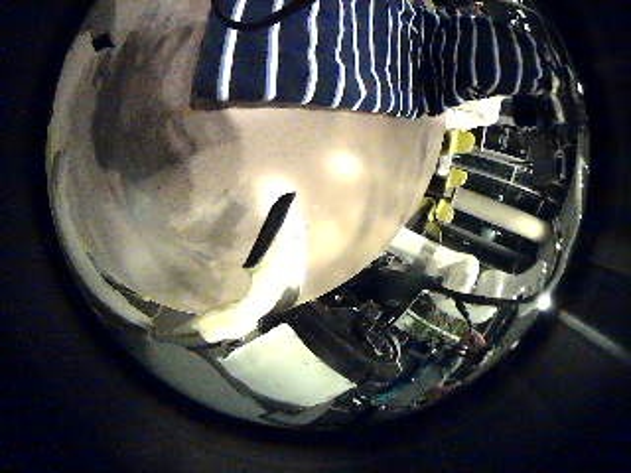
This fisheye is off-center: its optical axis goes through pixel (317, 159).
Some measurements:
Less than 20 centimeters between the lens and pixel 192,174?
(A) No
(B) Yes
B
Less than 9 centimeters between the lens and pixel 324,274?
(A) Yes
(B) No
B
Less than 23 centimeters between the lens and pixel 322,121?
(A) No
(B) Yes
B
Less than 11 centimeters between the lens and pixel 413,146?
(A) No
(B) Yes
A
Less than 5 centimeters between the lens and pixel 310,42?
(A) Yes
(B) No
B
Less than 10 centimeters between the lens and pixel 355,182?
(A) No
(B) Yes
A
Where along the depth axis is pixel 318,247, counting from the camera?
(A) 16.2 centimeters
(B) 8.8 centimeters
A
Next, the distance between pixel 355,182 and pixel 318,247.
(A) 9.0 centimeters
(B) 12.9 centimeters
A
